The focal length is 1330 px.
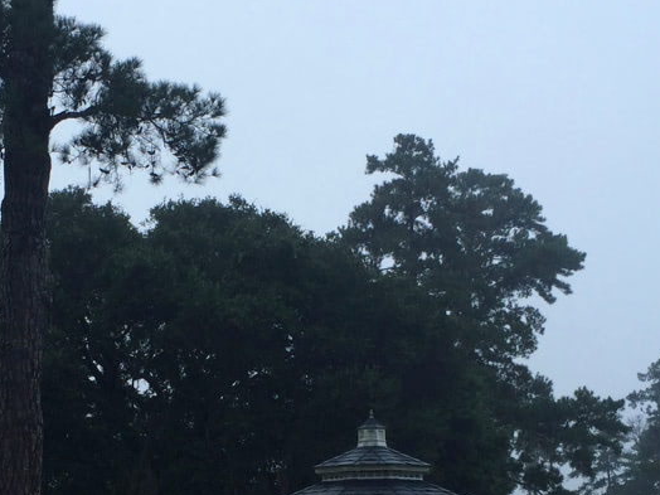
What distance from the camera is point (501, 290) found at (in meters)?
59.9

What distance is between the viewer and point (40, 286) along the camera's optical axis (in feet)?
55.7

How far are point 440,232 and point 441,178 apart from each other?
242cm

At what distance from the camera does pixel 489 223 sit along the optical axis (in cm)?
5992

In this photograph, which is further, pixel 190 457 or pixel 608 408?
pixel 608 408

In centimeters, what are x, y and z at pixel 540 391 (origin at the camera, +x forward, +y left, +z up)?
(5240, -813, -560)

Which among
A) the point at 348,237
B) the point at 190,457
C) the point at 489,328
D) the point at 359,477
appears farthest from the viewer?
the point at 348,237

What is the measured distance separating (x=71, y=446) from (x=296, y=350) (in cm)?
682

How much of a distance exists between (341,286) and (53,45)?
22.7 meters

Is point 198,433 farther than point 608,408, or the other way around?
point 608,408

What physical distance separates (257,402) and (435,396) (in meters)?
5.12

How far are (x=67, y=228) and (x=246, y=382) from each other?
679 cm

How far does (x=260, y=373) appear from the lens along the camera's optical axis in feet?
121

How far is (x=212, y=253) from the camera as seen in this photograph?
38153 millimetres

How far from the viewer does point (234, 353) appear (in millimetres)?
36344

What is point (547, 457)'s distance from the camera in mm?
50800

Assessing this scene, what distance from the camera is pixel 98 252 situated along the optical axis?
37796 millimetres

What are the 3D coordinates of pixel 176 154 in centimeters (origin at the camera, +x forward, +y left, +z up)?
(1729, 198, 120)

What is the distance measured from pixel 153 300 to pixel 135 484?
502 cm

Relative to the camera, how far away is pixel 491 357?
49.2m

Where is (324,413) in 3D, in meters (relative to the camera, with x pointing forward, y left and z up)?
(35.69, 0.15, -4.46)

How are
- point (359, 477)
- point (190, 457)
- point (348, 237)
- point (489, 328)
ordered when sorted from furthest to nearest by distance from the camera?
point (348, 237)
point (489, 328)
point (190, 457)
point (359, 477)
